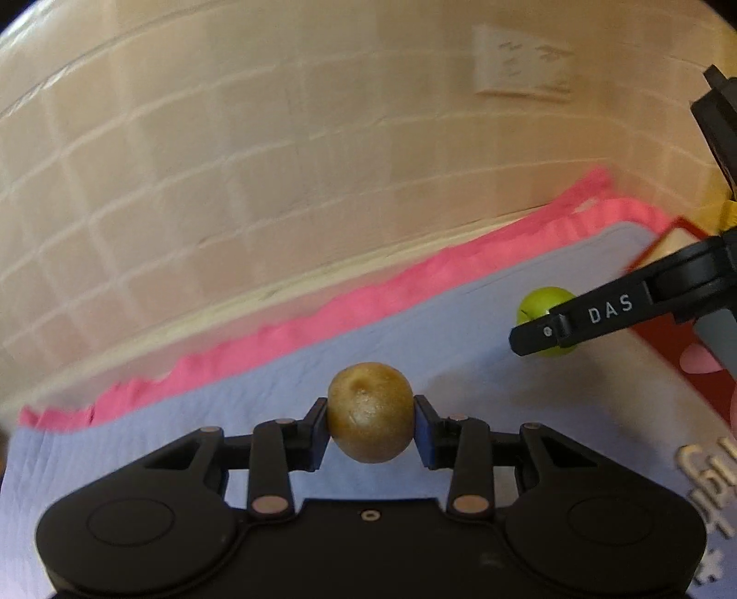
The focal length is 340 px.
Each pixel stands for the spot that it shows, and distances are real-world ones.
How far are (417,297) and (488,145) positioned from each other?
21.0 cm

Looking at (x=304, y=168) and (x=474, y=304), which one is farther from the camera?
(x=474, y=304)

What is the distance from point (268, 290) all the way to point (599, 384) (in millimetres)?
359

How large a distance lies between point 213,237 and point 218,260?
27 mm

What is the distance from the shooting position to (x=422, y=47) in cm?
26.1

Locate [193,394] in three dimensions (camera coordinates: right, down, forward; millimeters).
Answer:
(-170, 71, 295)

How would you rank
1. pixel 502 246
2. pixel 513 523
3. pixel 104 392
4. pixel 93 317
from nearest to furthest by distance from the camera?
pixel 513 523 → pixel 93 317 → pixel 104 392 → pixel 502 246

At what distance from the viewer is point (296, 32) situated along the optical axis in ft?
0.704

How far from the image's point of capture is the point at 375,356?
12.64 inches

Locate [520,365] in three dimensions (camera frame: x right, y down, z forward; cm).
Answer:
(14.1, 4.2, 29.7)

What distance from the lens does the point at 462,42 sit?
0.872 feet

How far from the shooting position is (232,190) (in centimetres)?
29.0

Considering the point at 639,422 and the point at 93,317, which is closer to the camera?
the point at 639,422

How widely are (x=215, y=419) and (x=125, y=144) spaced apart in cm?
26.2

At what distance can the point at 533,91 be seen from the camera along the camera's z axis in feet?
1.074

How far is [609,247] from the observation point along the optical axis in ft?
1.372

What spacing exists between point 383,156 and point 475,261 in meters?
0.173

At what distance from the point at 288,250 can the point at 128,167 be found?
0.192 m

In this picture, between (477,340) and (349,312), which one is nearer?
(477,340)

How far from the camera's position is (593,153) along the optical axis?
1.418ft

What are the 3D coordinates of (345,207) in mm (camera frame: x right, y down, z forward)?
(-26, -120, 351)

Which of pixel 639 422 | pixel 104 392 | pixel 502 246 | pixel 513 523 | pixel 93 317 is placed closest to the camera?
pixel 513 523

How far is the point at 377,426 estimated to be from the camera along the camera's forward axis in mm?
124
